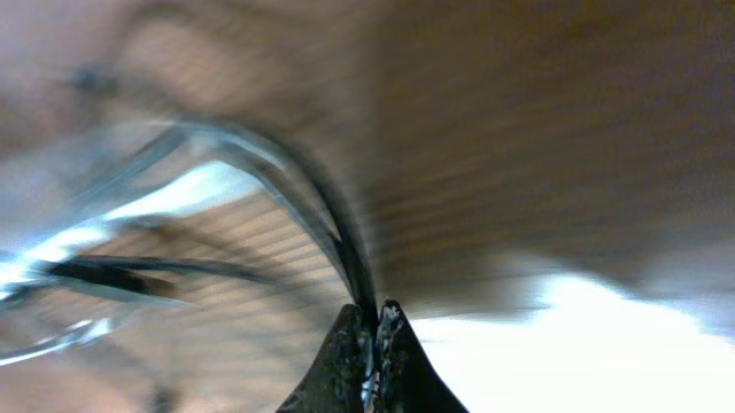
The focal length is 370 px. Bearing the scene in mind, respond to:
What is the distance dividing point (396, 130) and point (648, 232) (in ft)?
0.174

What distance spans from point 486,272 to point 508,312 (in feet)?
0.038

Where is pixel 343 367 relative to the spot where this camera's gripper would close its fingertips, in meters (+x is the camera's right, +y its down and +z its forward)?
(-0.003, -0.007, -0.031)

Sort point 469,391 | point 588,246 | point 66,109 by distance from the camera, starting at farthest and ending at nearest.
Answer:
point 66,109, point 469,391, point 588,246

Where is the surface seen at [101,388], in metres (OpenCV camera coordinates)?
(-0.151, 0.106, 0.212)

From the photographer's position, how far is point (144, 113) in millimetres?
109

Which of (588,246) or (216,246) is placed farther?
(216,246)

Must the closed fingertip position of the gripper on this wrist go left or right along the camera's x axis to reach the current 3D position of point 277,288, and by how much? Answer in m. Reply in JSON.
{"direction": "left", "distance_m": 0.027}

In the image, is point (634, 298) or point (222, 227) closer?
point (634, 298)

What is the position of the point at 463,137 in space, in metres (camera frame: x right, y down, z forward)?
(0.021, -0.014, 0.078)

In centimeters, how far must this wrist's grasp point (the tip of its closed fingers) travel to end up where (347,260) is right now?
2.1

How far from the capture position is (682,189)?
0.066 metres

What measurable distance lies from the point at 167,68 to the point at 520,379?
0.123 m

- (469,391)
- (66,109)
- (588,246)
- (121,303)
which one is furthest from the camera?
(121,303)

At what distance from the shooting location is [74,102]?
121 millimetres

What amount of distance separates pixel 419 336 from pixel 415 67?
0.224 ft

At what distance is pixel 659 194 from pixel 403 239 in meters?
0.052

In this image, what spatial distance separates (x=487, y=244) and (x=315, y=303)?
0.054 metres

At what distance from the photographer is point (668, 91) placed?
0.061 m

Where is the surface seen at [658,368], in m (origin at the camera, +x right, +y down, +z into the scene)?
(0.063, 0.035, 0.079)

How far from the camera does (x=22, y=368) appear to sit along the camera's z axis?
0.257 meters

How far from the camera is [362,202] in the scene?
92 millimetres

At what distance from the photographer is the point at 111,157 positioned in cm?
12.3

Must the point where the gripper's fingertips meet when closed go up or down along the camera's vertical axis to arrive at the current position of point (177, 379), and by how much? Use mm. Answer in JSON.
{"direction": "down", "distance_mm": 44}

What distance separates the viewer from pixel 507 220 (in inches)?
3.18

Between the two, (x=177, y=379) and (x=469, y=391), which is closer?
(x=469, y=391)

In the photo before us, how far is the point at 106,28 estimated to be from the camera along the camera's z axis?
0.103m
